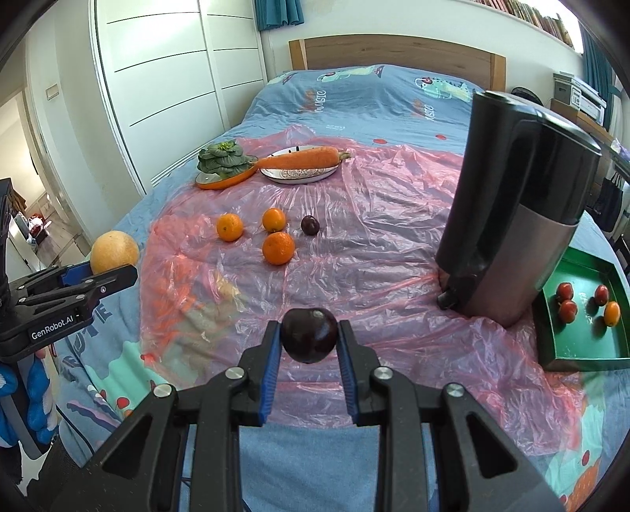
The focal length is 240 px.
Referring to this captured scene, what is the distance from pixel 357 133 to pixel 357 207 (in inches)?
17.47

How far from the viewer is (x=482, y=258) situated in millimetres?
180

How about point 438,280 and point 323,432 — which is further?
point 438,280

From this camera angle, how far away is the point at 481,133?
0.317 ft

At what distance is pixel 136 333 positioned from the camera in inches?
10.66

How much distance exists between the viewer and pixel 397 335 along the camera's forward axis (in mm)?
225

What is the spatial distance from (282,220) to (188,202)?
0.861 ft

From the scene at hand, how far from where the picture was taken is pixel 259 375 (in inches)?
3.10

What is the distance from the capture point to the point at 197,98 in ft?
3.29

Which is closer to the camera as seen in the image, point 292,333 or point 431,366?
point 292,333

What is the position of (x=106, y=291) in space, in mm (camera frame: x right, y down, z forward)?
(-148, 20, 132)

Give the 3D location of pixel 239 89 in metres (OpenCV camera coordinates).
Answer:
(-0.461, -1.191, 1.294)

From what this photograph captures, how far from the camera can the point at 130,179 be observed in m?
0.82

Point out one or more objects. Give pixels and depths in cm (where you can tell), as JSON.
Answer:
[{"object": "green tray", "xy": [551, 335]}, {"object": "dark purple plum", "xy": [310, 335], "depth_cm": 10.7}]

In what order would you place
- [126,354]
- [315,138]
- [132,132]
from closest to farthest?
1. [126,354]
2. [315,138]
3. [132,132]

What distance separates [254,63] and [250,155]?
143.2 centimetres

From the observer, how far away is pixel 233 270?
32.6cm

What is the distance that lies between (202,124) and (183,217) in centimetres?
103.6
